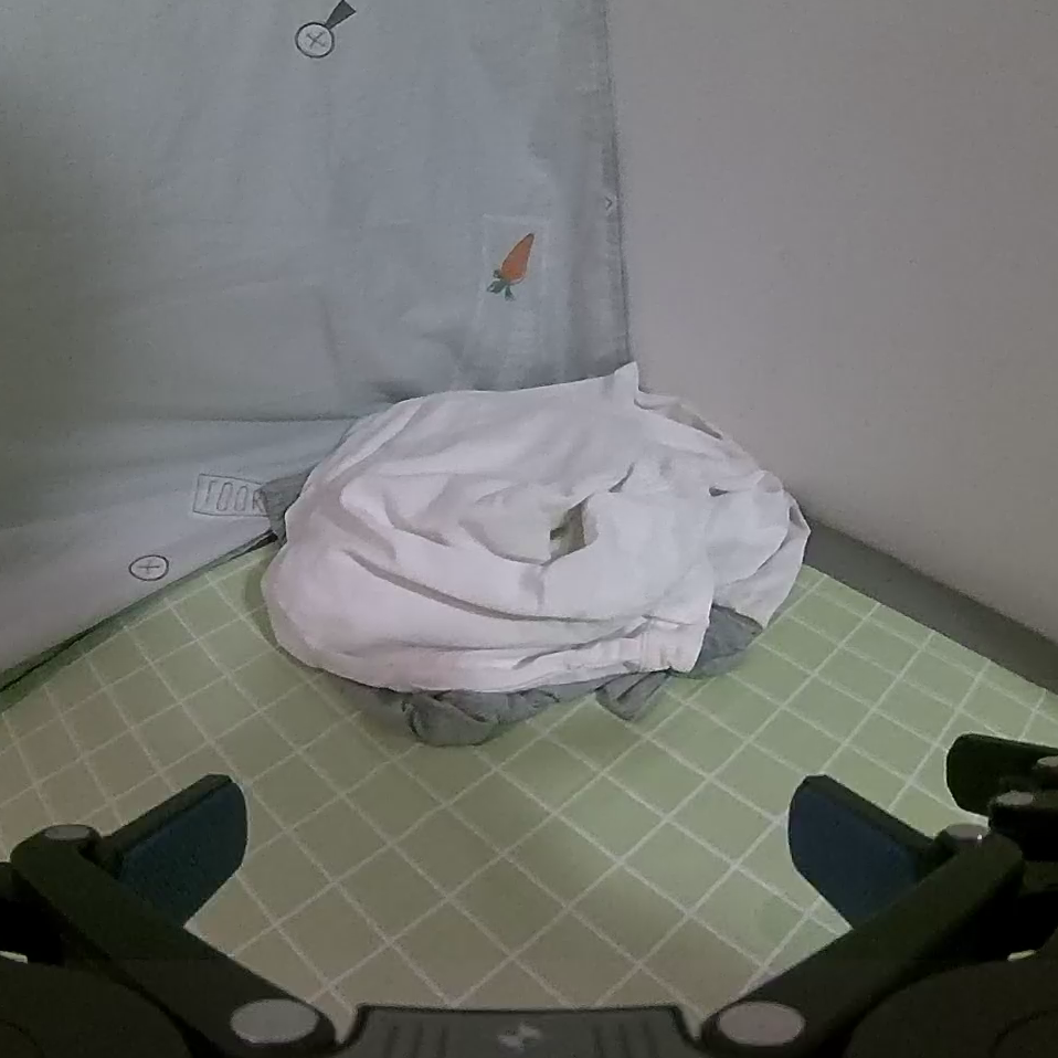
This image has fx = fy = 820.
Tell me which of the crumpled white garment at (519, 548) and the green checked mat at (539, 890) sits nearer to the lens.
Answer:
the green checked mat
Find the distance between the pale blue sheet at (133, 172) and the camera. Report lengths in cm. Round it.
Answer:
44 centimetres
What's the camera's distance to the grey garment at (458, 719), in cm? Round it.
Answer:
50 centimetres
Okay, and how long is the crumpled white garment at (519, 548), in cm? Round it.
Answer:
39 centimetres
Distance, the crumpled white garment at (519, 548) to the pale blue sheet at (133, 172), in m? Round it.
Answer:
0.35 metres
